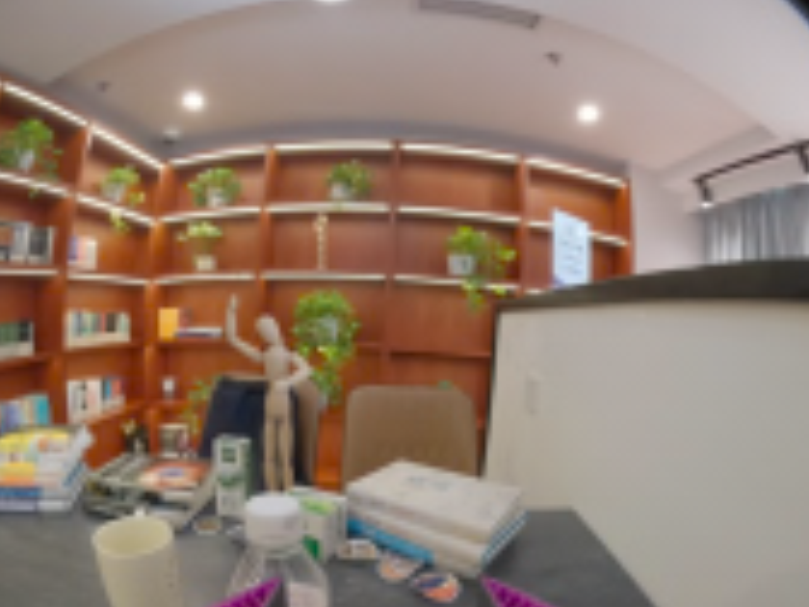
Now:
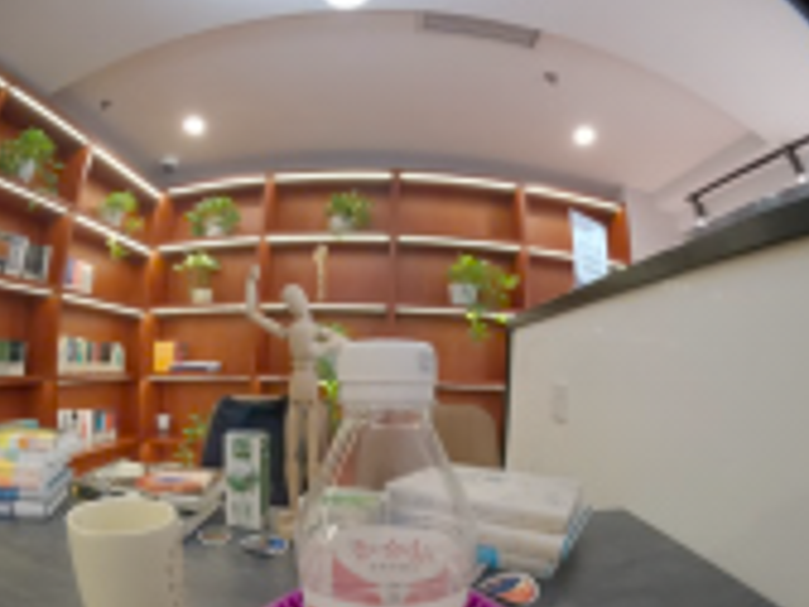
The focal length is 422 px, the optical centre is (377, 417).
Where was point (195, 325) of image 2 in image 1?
[198, 291]
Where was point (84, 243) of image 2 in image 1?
[88, 218]
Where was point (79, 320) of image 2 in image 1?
[85, 294]
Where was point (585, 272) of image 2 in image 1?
[563, 271]
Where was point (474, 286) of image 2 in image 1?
[472, 257]
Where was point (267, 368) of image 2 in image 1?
hidden
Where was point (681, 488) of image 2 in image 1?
[618, 503]
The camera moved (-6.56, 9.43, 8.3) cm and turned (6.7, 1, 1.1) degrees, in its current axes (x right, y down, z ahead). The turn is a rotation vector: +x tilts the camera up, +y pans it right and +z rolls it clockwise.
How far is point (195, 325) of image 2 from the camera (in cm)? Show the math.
Same point in image 1: (198, 291)
Lens distortion: too large to triangulate
Depth ≈ 255.4 cm
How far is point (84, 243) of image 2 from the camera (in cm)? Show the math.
Same point in image 1: (88, 218)
Lens distortion: too large to triangulate
Depth ≈ 184.1 cm
